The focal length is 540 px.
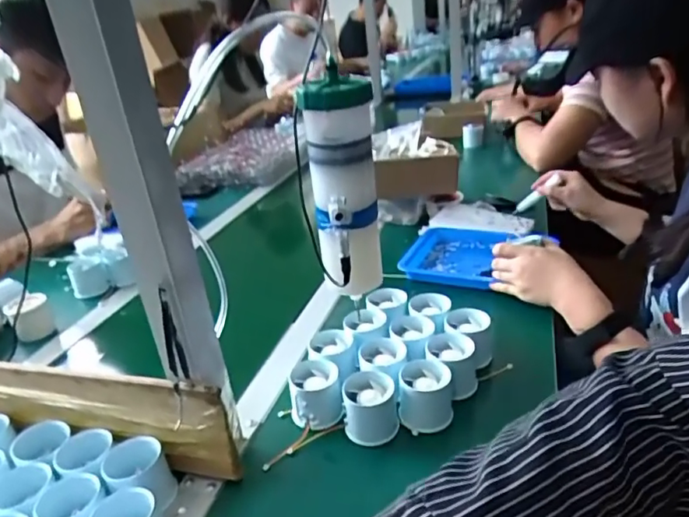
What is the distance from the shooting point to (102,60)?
36.7 cm

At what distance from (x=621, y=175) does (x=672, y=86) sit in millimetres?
1010

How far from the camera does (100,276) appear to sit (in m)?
0.917

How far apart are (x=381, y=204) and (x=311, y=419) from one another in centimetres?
57.5

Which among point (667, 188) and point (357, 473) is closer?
point (357, 473)

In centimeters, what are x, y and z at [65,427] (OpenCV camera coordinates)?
(-28.2, 17.0, 54.2)

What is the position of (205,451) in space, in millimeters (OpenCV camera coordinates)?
(-129, 179, 497)

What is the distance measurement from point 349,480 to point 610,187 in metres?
1.266

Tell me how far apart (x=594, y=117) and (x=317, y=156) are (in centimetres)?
116.1

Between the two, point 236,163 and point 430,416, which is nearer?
point 430,416

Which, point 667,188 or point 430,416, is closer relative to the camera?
point 430,416

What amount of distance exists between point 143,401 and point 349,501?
0.218 metres

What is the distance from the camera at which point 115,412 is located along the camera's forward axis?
0.514m

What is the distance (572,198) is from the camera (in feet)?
3.005

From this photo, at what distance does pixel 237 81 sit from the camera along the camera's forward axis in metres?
2.341

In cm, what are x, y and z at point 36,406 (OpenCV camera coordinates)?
(-31.9, 15.3, 55.6)

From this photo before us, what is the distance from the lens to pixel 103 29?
0.358 meters

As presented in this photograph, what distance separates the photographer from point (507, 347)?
63.2 cm

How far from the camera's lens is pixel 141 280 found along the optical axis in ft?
1.460

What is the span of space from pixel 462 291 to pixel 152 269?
0.493 m

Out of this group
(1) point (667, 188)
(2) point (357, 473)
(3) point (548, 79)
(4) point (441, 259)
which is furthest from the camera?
(1) point (667, 188)

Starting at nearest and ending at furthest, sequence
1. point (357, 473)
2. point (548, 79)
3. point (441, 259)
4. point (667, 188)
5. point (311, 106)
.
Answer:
1. point (311, 106)
2. point (357, 473)
3. point (548, 79)
4. point (441, 259)
5. point (667, 188)

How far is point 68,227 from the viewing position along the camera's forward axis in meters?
1.173
